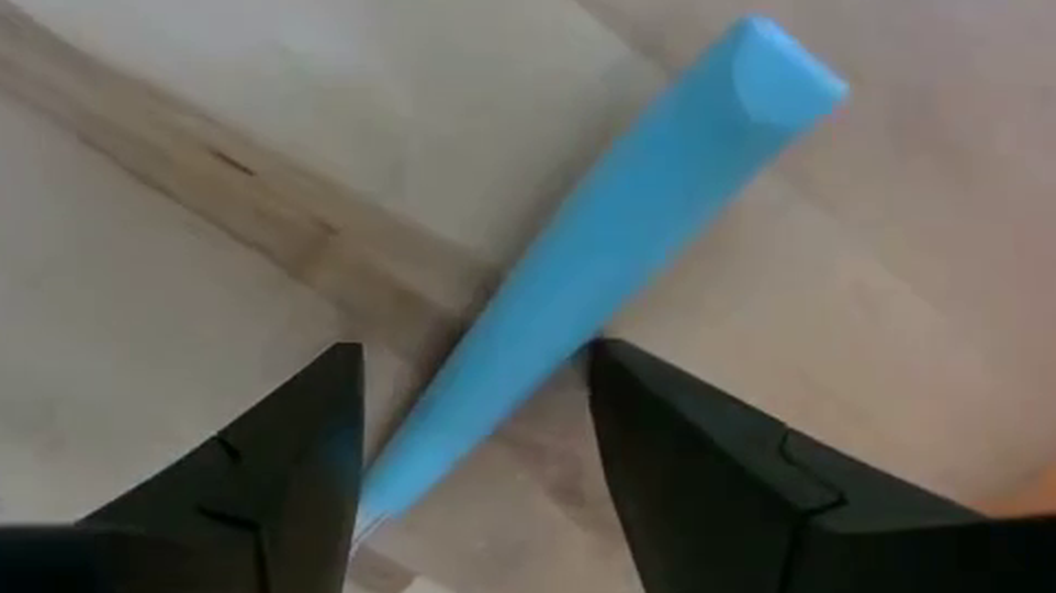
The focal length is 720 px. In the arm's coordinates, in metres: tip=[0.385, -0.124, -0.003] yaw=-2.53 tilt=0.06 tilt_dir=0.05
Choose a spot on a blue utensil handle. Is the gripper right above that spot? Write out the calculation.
Blue utensil handle: at (607, 244)
Spot straight below the gripper: (494, 380)
Error right in the picture ≈ 0.014 m
Error up in the picture ≈ 0.025 m
Picture right, in the arm's axes = (cos(yaw), sin(yaw)) = (cos(-2.53), sin(-2.53)) = (-0.819, -0.574)
Picture up, in the arm's axes = (-sin(yaw), cos(yaw)) = (0.574, -0.819)
Move = error right × picture right + error up × picture up = 0.014 × (-0.819, -0.574) + 0.025 × (0.574, -0.819) = (0.003, -0.029) m
Goal = tip + move = (0.385, -0.124) + (0.003, -0.029) = (0.388, -0.153) m
Distance to move = √(0.003² + (-0.029)²) = 0.029 m
Lined up (within 0.02 m)? 0.029 ≥ 0.02, so no
